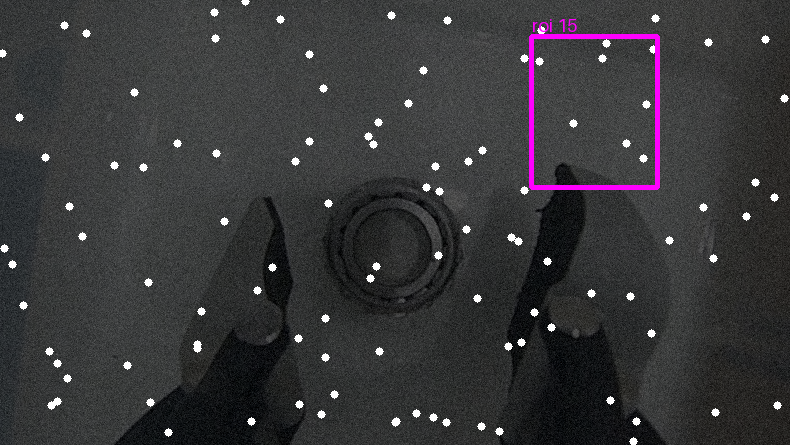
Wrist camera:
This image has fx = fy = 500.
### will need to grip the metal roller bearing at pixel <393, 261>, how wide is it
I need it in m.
Roughly 0.035 m.

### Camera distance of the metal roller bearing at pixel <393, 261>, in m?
Roughly 0.128 m.

